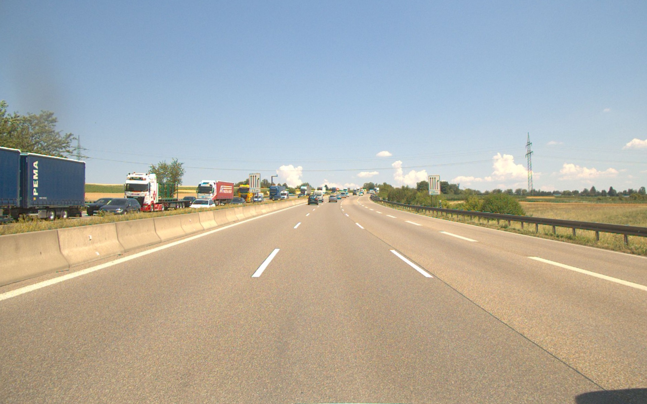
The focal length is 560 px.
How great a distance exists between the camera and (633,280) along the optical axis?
11038 millimetres

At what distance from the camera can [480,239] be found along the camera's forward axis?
21907 millimetres

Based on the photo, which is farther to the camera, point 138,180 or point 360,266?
point 138,180

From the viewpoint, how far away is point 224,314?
7.57 metres

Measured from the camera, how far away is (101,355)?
5.51m

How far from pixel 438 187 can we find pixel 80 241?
168ft

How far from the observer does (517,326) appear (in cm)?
695

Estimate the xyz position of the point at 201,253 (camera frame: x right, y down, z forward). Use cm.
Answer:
(-347, 139, 1593)

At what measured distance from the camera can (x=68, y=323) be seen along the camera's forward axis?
6938 mm

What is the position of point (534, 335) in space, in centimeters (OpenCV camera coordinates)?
(246, 149, 648)

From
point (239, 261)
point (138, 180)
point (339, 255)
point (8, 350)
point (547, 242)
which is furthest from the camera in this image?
point (138, 180)

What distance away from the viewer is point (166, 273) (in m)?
11.4

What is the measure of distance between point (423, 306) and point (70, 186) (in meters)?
36.0

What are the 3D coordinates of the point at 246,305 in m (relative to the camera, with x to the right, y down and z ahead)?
(-1.14, 1.45, 8.21)

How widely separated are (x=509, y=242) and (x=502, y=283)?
429 inches

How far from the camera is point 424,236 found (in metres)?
23.4

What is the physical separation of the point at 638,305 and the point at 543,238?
15.1 metres

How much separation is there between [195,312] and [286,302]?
139 centimetres

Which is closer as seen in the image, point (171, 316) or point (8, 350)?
point (8, 350)

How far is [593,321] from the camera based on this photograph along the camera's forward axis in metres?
7.33

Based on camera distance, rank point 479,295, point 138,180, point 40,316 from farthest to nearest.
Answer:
point 138,180, point 479,295, point 40,316

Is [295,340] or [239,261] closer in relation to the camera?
[295,340]

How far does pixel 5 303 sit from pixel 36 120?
69.0 metres
